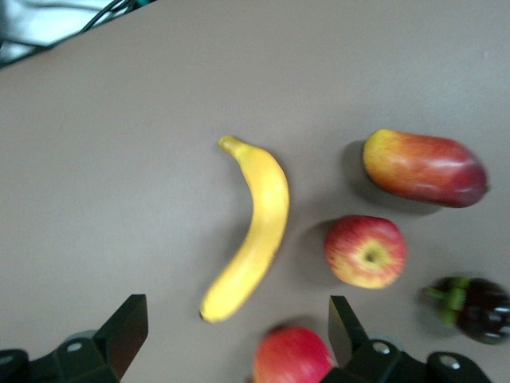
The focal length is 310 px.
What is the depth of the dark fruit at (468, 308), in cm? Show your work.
Real span ≈ 5.5 cm
Edges: (468, 278), (468, 335)
Apparent span = 335 - 278 = 57 px
Distance = focal length * real span / apparent span = 310 * 5.5 / 57 = 29.9 cm
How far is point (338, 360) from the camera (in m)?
0.132
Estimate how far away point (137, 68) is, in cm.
33.1
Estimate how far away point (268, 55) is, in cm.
33.1
